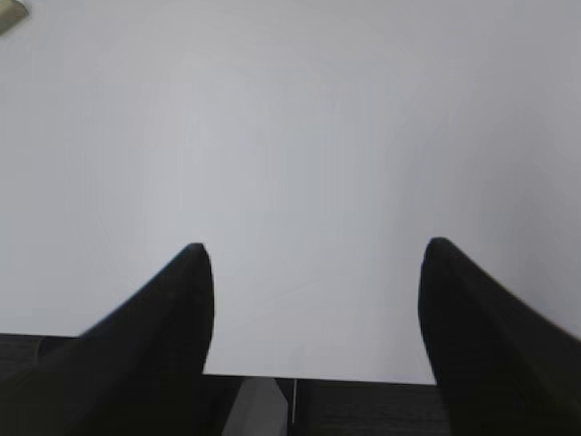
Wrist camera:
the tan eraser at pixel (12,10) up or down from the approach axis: Up
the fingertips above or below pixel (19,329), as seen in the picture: Above
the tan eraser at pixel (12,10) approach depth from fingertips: 31 centimeters
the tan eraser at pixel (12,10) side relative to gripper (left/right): Left
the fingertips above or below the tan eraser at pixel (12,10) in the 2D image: Below
